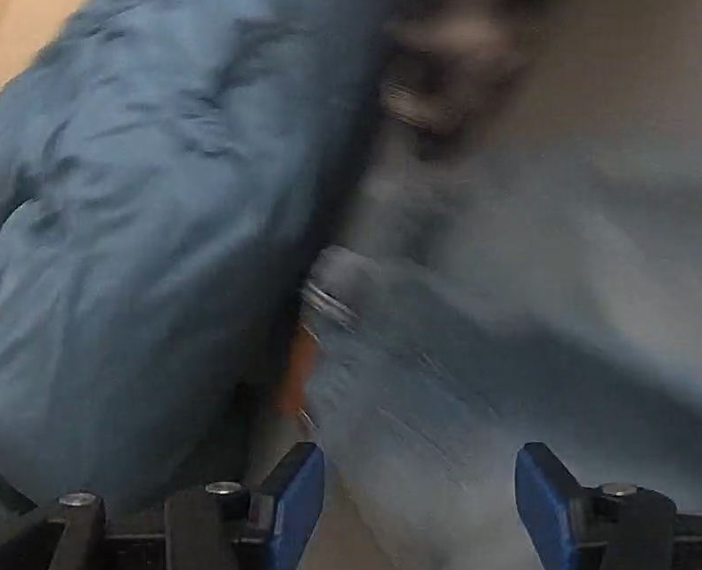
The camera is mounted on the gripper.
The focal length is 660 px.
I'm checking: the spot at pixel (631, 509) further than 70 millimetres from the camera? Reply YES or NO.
YES
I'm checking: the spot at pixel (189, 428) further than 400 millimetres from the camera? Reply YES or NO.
YES
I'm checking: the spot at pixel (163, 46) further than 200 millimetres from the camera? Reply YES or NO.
YES
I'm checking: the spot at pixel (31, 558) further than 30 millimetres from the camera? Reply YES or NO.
YES
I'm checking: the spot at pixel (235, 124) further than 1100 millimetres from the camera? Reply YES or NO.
NO
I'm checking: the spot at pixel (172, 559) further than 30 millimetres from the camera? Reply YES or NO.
YES
